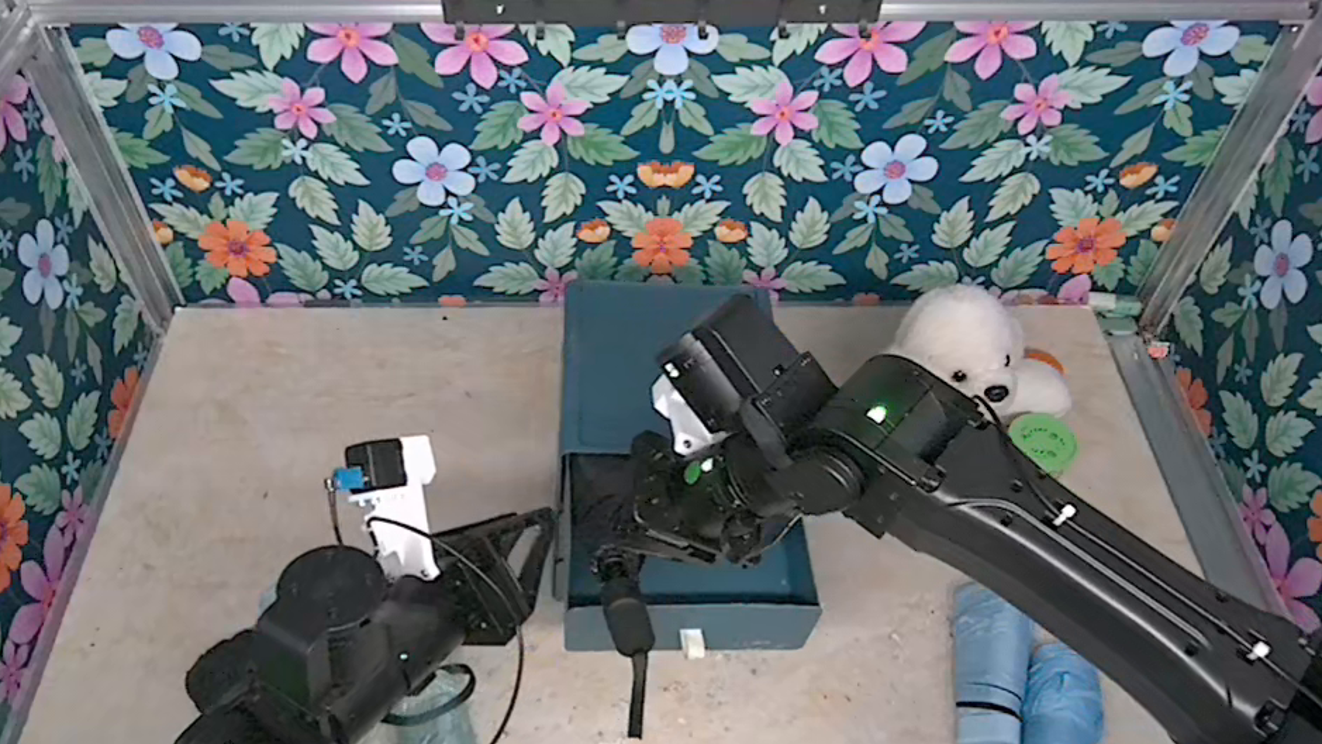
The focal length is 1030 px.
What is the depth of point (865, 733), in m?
0.907
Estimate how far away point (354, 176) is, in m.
1.120
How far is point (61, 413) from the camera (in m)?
1.064
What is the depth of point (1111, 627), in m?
0.466
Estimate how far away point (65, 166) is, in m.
1.059
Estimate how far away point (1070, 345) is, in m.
1.196
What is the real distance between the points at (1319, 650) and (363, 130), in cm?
92.8
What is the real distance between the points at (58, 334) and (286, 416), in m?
0.238
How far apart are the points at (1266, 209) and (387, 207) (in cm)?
93.3
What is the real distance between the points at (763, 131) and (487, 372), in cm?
40.4
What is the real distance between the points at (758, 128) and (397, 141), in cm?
37.8
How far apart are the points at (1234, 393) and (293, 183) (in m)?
1.048
